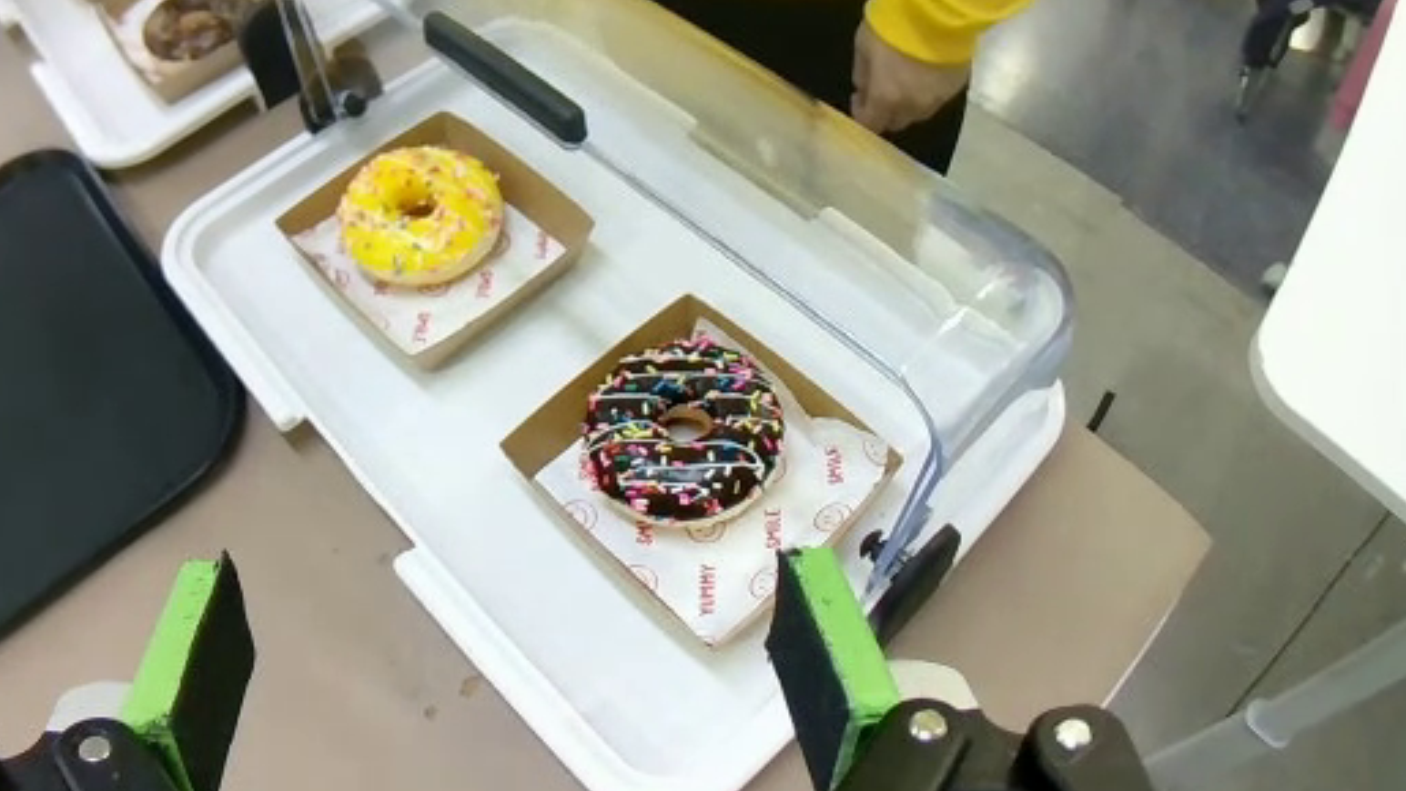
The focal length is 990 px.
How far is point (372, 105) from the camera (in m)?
0.638
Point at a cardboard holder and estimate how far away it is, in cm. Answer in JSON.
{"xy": [525, 186], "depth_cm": 57.9}
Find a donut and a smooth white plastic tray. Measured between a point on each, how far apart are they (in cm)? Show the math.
Donut: pixel (694, 385), depth: about 45.9 cm
Smooth white plastic tray: pixel (566, 639), depth: about 42.2 cm
Gap in the image plane: about 12.7 cm
Depth gap = 45.9 - 42.2 = 3.7 cm
Total distance = sqrt(gap in the image plane^2 + depth gap^2) = sqrt(12.7^2 + 3.7^2) = 13.2 cm
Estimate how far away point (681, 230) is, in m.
0.566
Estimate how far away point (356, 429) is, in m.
0.502
